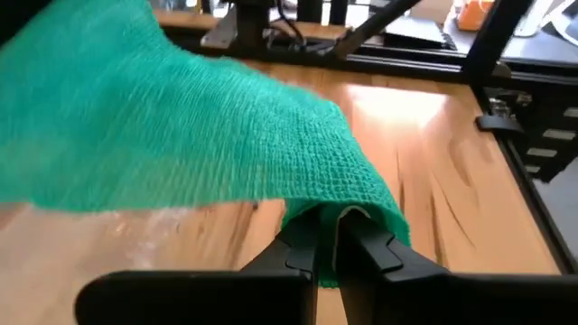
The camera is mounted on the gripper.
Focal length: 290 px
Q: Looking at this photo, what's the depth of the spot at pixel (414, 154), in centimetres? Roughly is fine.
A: 35
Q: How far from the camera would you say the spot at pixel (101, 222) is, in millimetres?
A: 275
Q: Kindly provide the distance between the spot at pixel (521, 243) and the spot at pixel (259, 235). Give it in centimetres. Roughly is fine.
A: 25
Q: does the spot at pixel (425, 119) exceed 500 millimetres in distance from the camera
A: nope
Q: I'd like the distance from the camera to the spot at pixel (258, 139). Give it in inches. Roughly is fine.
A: 5
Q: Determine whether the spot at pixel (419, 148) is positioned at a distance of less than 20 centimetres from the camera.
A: nope
